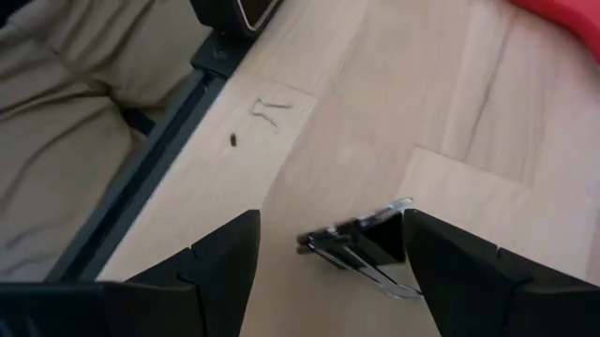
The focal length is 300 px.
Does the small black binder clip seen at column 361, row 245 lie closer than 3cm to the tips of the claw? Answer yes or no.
Yes.
